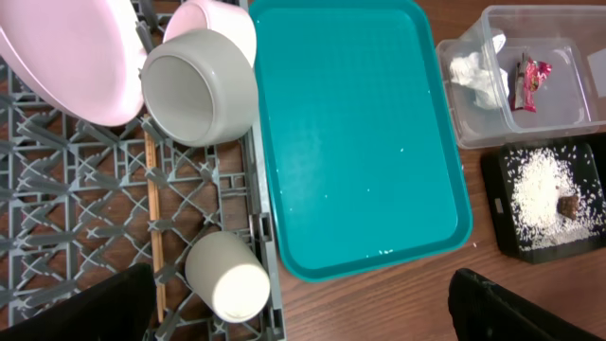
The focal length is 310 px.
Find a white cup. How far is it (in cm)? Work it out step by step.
Location: (228, 278)
Edge pixels: (204, 300), (252, 252)
Apparent span = √((252 − 204)² + (300 − 252)²) = 68 px
True span ≈ 6.2 cm
Distance = focal length × true span / apparent span = 310 × 6.2 / 68 = 28.3 cm
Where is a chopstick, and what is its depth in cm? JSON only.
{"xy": [150, 145], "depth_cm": 36.0}
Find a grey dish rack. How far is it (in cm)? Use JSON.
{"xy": [74, 170], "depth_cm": 35.3}
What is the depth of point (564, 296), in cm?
50.8
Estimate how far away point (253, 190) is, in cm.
34.9
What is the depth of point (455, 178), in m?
0.48
